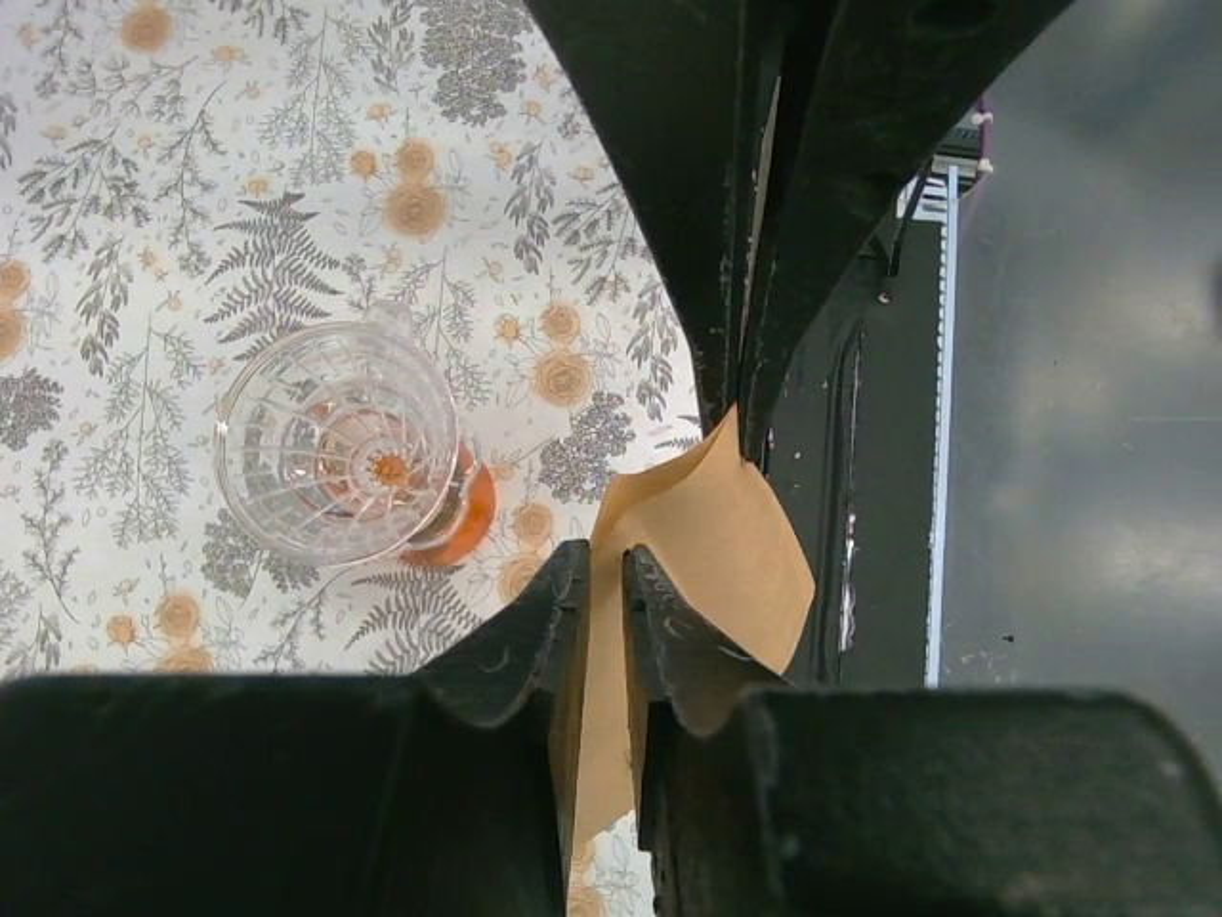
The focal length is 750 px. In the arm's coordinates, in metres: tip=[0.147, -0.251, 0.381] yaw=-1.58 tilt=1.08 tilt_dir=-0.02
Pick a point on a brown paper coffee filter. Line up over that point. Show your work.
Brown paper coffee filter: at (707, 511)
Going straight down, the gripper lands at: (604, 562)
Offset right in the image ≈ 0.022 m
Offset up in the image ≈ 0.012 m
Image right, in the arm's axes = (cos(yaw), sin(yaw)) = (cos(-1.58), sin(-1.58)) = (-0.009, -1.000)
Image up, in the arm's axes = (-sin(yaw), cos(yaw)) = (1.000, -0.009)
Move = offset right × image right + offset up × image up = 0.022 × (-0.009, -1.000) + 0.012 × (1.000, -0.009) = (0.012, -0.022) m
Goal = tip + move = (0.147, -0.251) + (0.012, -0.022) = (0.159, -0.273) m
Distance to move = √(0.012² + (-0.022)²) = 0.025 m
Lined up before moving (within 0.02 m)? 0.025 ≥ 0.02, so no
